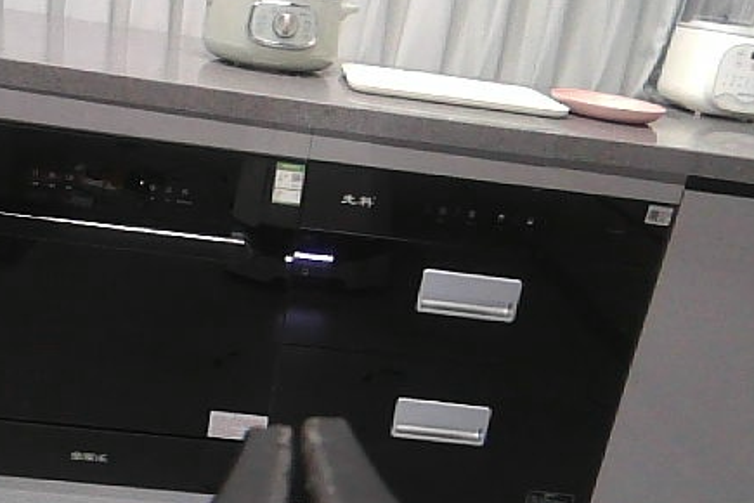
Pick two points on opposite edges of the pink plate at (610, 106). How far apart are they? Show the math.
Actual size ≈ 18.0 cm
Edges: (554, 97), (661, 115)
Size in pixels = √((661 - 554)² + (115 - 97)²) = 109 px
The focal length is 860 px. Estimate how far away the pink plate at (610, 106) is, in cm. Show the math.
Distance from the camera = focal length × actual size / size in pixels = 860 × 18.0 / 109 = 142.0 cm
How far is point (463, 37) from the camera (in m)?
1.886
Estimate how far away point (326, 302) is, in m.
1.392
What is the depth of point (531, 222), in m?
1.358
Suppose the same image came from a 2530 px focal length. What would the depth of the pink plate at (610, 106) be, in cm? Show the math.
Distance from the camera = focal length × actual size / size in pixels = 2530 × 18.0 / 109 = 417.8 cm
